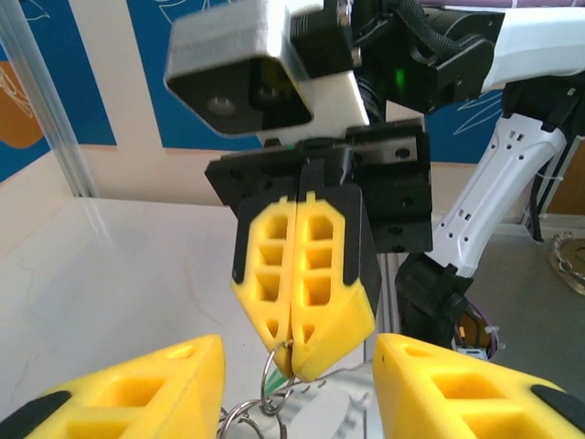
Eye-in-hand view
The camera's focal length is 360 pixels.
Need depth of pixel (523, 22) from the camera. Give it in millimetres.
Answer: 269 millimetres
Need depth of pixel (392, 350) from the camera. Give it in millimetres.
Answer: 79 millimetres
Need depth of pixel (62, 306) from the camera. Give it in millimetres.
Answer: 600 millimetres
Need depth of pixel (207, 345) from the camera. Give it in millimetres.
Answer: 84 millimetres
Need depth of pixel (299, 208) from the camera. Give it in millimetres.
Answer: 143 millimetres
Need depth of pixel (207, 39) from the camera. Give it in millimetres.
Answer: 110 millimetres
